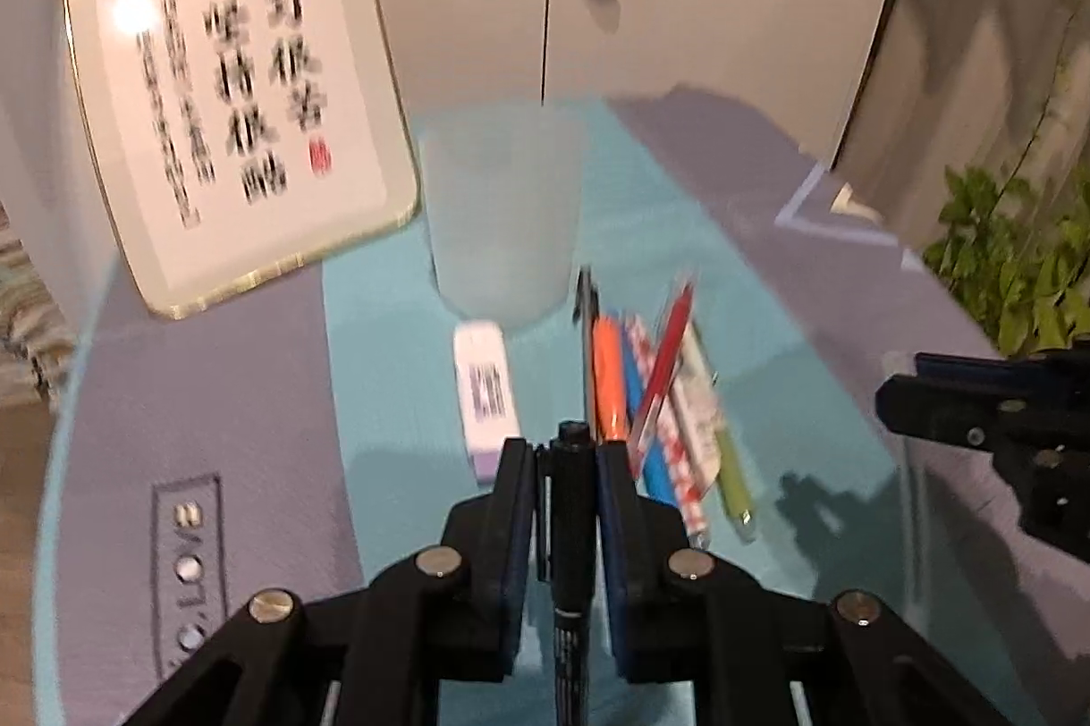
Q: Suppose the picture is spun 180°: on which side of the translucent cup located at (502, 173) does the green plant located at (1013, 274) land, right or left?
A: left
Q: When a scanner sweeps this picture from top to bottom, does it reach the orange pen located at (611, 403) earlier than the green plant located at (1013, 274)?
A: no
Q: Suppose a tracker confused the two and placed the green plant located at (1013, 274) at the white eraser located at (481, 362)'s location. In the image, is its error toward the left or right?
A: left
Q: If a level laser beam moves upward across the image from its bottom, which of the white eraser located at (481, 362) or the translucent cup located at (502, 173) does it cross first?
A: the white eraser
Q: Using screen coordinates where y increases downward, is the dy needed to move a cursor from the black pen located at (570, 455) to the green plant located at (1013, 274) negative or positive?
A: negative
